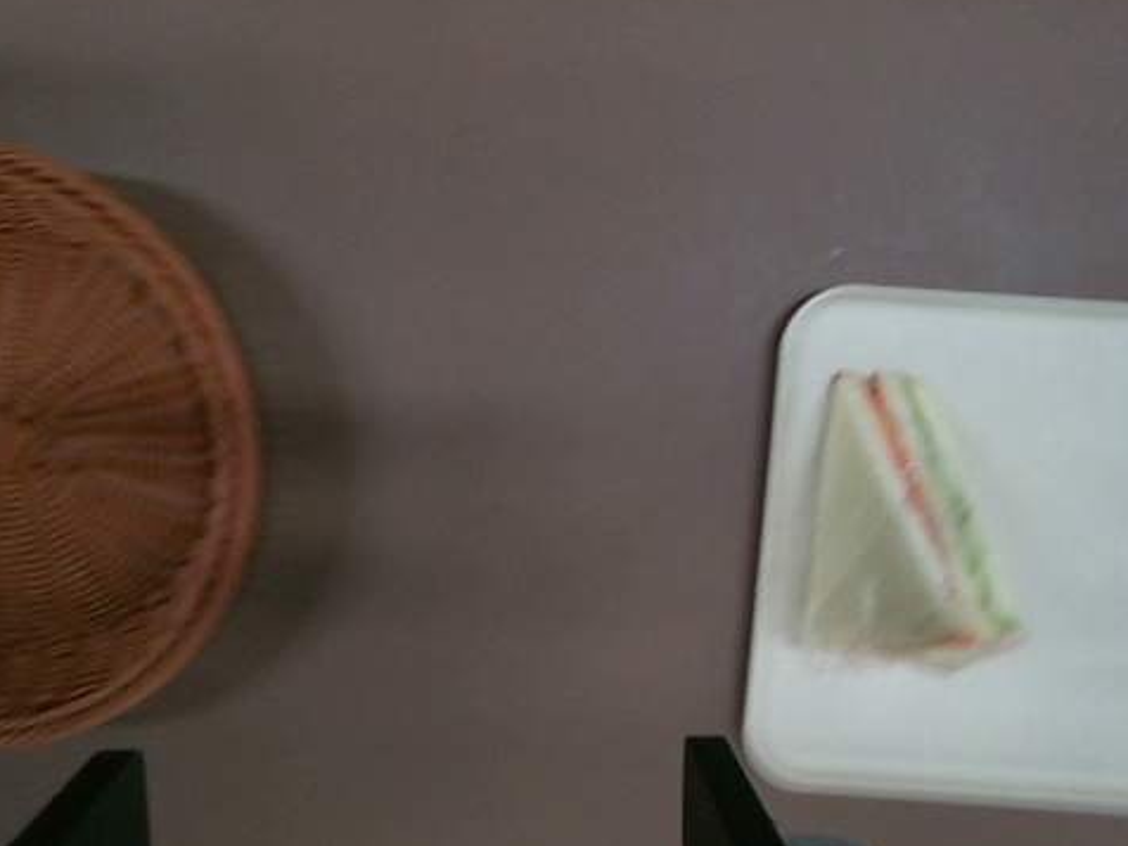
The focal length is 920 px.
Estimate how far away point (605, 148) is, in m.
0.459
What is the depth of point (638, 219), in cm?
46.3
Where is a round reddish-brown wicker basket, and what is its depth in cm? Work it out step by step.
Pixel: (27, 439)
Opposite edges: (23, 152), (23, 742)
Size in the image = 742 - 152 = 590 px
Physical size ≈ 28.3 cm
Depth = focal length × physical size / size in the image = 920 × 28.3 / 590 = 44.1 cm
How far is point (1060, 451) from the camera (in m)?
0.463
